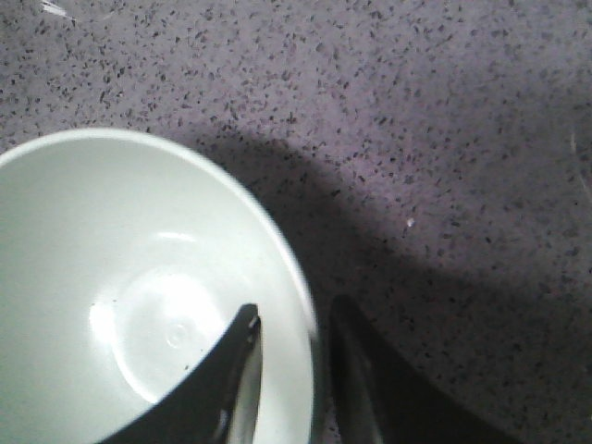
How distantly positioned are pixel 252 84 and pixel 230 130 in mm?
20

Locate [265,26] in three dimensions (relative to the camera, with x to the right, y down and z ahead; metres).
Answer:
(-0.011, -0.073, 0.181)

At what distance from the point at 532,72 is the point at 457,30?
1.16 inches

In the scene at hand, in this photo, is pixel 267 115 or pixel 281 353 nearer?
pixel 281 353

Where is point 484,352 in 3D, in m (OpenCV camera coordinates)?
(0.063, 0.047, 0.151)

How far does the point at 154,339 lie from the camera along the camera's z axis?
0.554 feet

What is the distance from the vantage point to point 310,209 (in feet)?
0.555

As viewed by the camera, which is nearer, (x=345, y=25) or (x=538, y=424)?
(x=538, y=424)

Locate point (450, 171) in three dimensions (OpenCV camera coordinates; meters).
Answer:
(0.055, -0.014, 0.160)

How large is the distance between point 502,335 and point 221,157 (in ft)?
0.389

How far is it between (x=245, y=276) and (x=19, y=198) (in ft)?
0.240

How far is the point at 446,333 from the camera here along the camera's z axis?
6.09 inches

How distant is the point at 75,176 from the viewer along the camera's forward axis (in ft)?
0.459

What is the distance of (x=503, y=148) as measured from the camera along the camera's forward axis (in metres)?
0.157

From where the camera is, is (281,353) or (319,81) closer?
(281,353)

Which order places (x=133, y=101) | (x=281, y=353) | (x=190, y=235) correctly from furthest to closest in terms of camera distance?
(x=133, y=101)
(x=190, y=235)
(x=281, y=353)

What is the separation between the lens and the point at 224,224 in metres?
0.148

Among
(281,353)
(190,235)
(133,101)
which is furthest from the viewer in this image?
(133,101)

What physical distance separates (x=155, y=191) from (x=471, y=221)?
106 millimetres

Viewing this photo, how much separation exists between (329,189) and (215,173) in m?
0.060

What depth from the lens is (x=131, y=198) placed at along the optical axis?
151 millimetres

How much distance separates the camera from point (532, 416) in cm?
14.7

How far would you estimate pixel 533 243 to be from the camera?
0.152m
